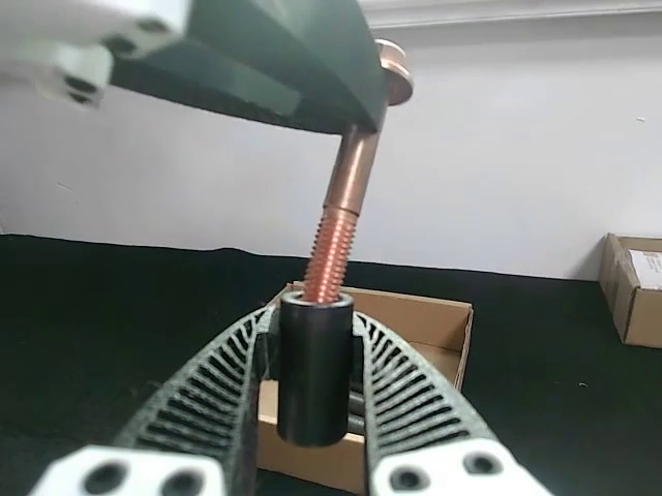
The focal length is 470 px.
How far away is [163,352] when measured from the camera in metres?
0.424

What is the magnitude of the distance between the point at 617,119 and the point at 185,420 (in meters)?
0.441

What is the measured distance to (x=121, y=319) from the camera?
48.2cm

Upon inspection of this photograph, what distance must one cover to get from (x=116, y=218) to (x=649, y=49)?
0.601 meters

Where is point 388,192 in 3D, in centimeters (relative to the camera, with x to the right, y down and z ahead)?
(6.6, -5.2, 49.3)

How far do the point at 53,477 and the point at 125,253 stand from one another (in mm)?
625

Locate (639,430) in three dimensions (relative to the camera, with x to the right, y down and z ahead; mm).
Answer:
(198, 119, 294)

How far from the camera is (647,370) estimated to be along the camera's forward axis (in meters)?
0.345

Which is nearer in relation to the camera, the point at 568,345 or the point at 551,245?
the point at 568,345

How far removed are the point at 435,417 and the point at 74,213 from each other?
0.659m

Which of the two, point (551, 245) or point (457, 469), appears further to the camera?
point (551, 245)

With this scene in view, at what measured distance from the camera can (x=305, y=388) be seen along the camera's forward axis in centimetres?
12.0

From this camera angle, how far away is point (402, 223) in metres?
0.503

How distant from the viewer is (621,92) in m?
0.395

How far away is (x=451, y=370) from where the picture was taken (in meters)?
0.360

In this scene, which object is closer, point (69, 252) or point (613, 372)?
point (613, 372)

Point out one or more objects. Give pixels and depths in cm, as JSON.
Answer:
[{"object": "cardboard box", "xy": [440, 313], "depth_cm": 37.3}, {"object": "sleeve", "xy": [312, 373], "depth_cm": 11.9}]

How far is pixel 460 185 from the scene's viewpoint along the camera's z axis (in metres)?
0.467
